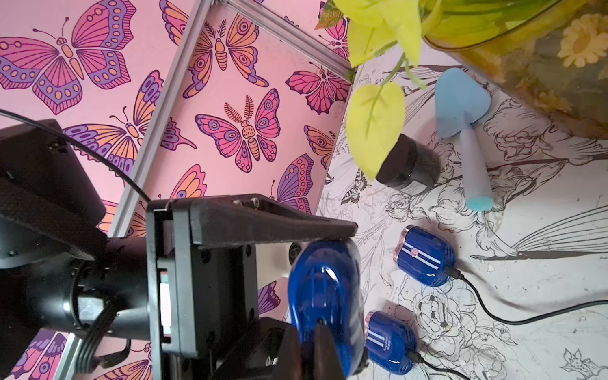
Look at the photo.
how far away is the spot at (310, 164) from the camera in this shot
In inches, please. 29.9 inches
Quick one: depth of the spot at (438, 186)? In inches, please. 14.5 inches
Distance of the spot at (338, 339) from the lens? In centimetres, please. 11.1 centimetres
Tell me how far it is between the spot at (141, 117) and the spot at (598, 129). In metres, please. 0.713 metres
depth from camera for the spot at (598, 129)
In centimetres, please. 22.0 centimetres
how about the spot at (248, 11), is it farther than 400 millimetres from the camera Yes
